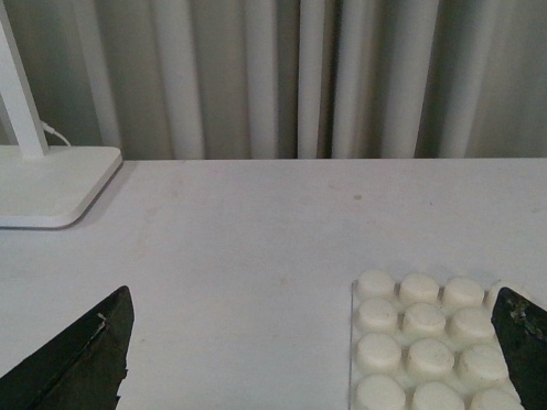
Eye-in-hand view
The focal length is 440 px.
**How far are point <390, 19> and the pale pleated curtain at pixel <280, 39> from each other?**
5.1 inches

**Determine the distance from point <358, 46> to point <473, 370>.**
14.1 inches

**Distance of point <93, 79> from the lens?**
20.9 inches

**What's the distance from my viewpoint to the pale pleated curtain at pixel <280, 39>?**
20.3 inches

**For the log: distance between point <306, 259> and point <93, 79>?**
13.9 inches

